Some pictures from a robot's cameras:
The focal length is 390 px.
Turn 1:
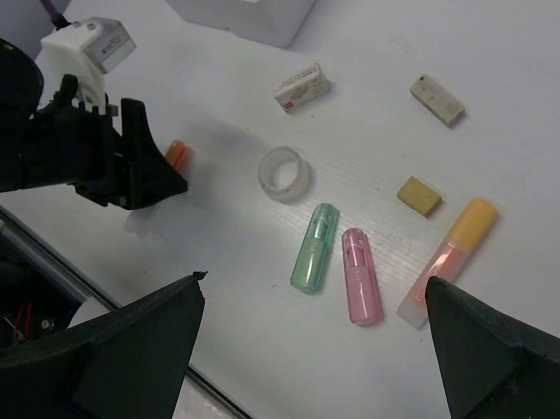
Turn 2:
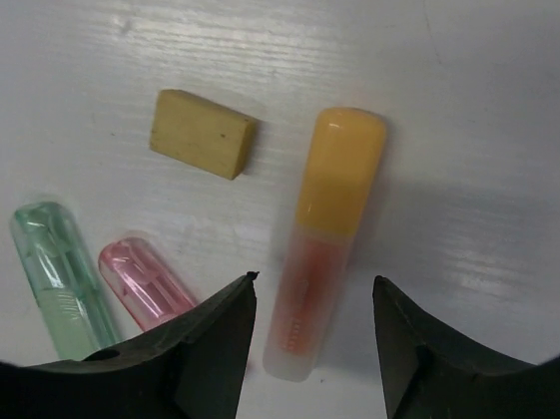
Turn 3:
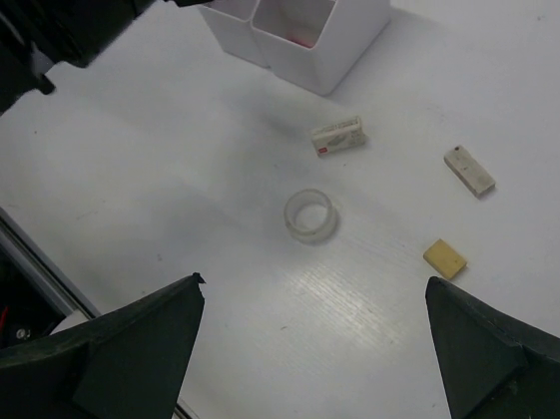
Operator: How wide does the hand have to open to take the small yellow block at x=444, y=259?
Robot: About 1.3 in.
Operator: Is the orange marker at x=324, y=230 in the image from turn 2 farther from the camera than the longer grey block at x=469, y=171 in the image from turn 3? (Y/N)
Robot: N.
